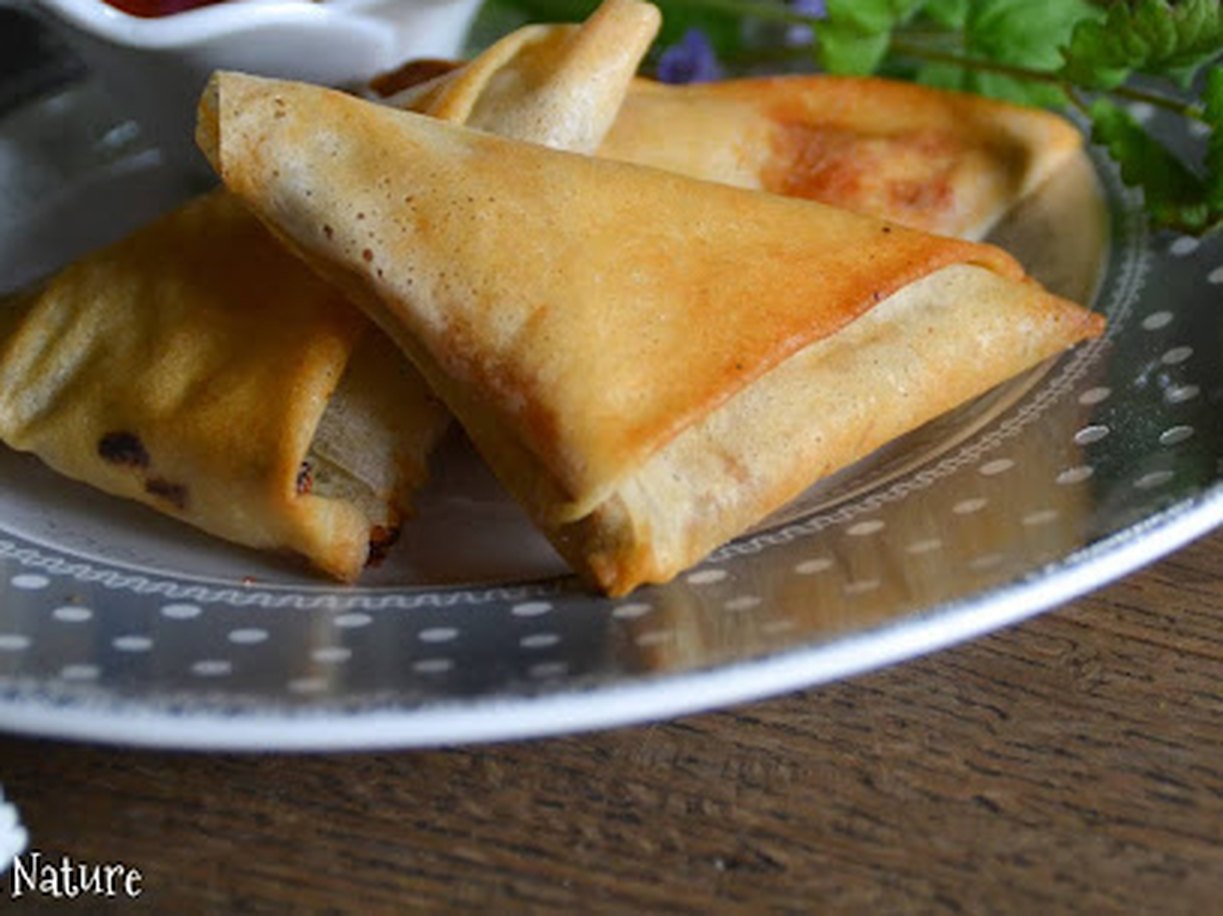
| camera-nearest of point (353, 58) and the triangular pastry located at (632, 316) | triangular pastry located at (632, 316) |
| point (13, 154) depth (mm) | 431 |
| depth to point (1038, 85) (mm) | 408 |
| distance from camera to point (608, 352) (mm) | 332 |
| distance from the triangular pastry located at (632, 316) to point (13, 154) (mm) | 132 |
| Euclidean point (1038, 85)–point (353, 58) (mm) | 89 |
